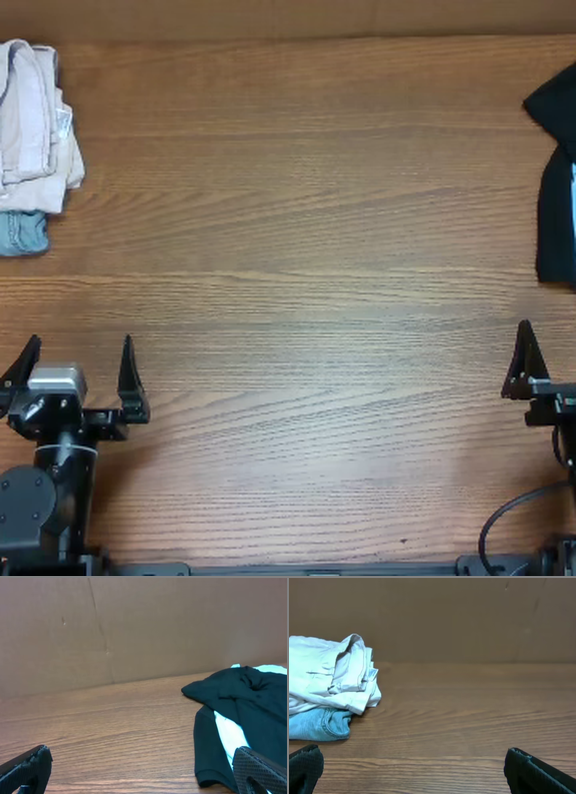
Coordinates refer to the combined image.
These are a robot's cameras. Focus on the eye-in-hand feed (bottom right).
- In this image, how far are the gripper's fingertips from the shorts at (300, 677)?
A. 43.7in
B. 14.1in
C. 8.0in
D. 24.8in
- B. 14.1in
